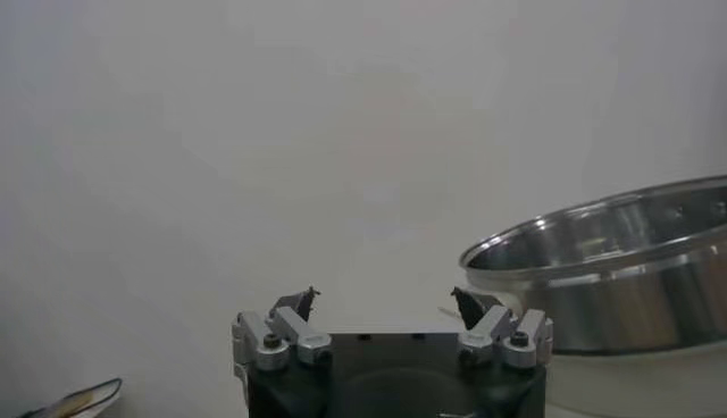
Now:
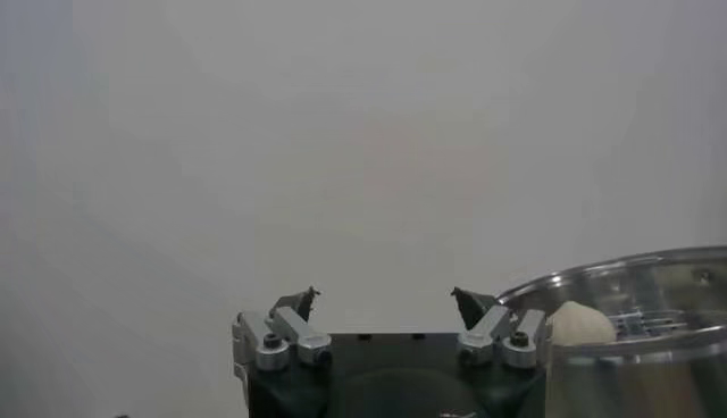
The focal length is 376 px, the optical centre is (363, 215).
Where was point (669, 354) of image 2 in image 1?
[642, 267]
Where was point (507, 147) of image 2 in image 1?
[490, 99]
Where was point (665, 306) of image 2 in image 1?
[644, 243]
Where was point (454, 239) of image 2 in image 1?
[440, 193]
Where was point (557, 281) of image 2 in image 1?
[541, 224]
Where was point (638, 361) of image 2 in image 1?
[614, 277]
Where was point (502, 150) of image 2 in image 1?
[486, 102]
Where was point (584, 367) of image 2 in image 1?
[563, 288]
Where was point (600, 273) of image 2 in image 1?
[582, 214]
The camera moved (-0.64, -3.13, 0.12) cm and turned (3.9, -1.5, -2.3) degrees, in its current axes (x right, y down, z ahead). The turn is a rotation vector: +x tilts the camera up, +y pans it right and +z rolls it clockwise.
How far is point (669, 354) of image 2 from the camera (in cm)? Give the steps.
In image 1: (642, 267)
Lens distortion: small
Without the rotation = (642, 267) rotated by (-3.9, 1.5, 2.3) degrees = (658, 307)
Disparity in y = 307 - 354 = -47 px
Pixels from centre = 307 - 215 = 92 px
Depth = (focal length · move down - pixels from centre · move ahead) / disparity = (376 · (-3.13) - 92 · 0.12) / (-47) = (-1176.88 - 11.04) / (-47) = -1187.92 / (-47) = 25.3 cm
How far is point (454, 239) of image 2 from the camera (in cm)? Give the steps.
In image 1: (440, 193)
Lens distortion: small
Without the rotation = (440, 193) rotated by (-3.9, 1.5, 2.3) degrees = (451, 222)
Disparity in y = 222 - 239 = -17 px
Pixels from centre = 222 - 215 = 7 px
Depth = (focal length · move down - pixels from centre · move ahead) / disparity = (376 · (-3.13) - 7 · 0.12) / (-17) = (-1176.88 - 0.84) / (-17) = -1177.72 / (-17) = 69.3 cm
